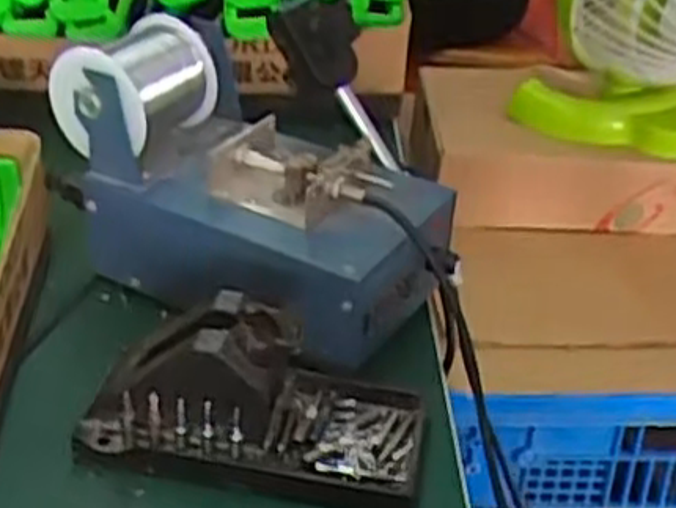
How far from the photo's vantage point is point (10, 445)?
1.571ft

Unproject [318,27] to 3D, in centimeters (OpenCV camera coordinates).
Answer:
(-1.1, -12.2, 56.5)

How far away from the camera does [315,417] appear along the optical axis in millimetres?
500

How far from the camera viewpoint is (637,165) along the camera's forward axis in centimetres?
102.6

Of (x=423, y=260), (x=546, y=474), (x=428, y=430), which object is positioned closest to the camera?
(x=428, y=430)

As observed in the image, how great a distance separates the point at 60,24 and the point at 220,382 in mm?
387

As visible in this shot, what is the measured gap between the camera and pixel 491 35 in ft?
5.11

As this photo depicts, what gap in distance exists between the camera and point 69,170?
59.0 centimetres

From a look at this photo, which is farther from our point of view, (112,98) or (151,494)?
(112,98)

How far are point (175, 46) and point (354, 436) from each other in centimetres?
24.1

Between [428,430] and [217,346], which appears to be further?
[428,430]

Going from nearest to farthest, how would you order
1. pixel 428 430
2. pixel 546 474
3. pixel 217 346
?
1. pixel 217 346
2. pixel 428 430
3. pixel 546 474

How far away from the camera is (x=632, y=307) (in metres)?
1.08

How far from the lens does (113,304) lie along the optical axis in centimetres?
58.8

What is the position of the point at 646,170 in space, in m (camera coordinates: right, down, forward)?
(0.299, -0.080, 1.025)

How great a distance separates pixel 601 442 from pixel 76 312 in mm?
469

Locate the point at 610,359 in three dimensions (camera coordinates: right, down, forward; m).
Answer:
(0.232, 0.090, 0.891)

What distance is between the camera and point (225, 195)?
55.9 cm

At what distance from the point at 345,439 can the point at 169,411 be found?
0.09m

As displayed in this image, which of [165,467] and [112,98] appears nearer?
[165,467]

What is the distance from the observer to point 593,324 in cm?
108.8

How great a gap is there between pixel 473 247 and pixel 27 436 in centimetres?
62.1

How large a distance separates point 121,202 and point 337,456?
0.626 ft
